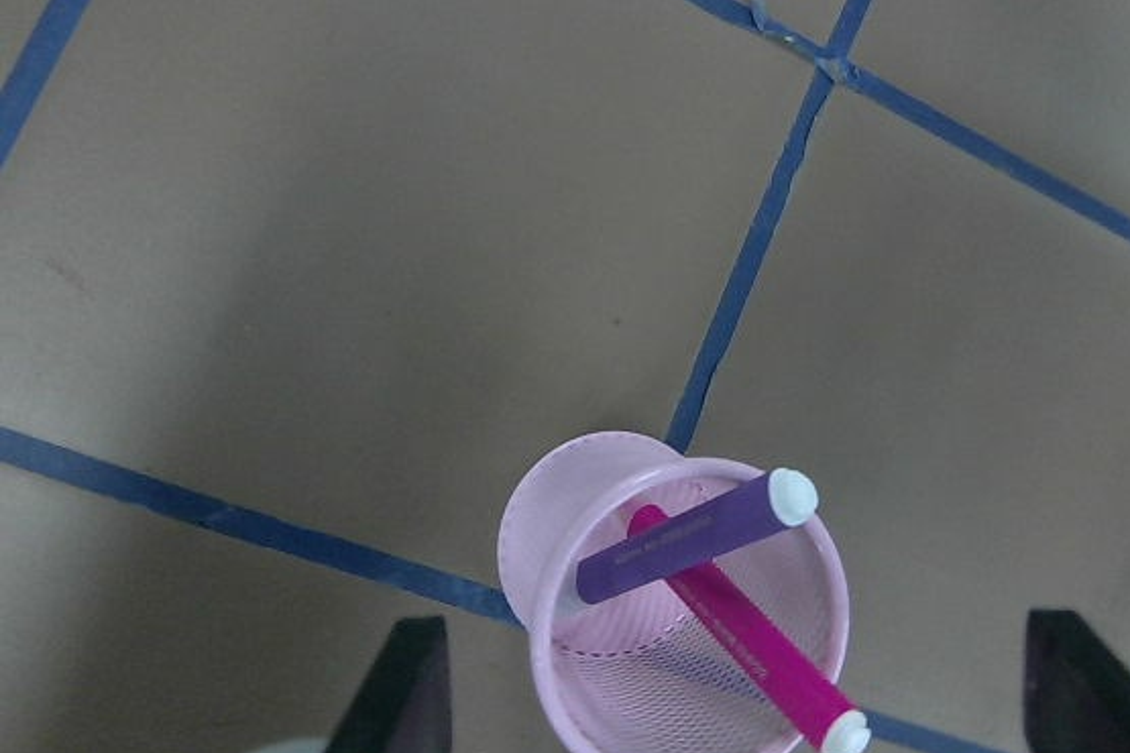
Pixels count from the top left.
Please report the distance between the lens and the purple pen located at <776, 503>.
1: 15.0 cm
2: 5.7 cm
3: 24.4 cm
4: 9.3 cm
3
narrower than 3 cm, the purple pen located at <776, 503>?
1: Yes
2: No
1
How much distance lies between the purple pen located at <776, 503> and the pink pen located at <835, 727>, point to point?
1: 6.1 cm
2: 3.3 cm
3: 1.8 cm
4: 11.1 cm
1
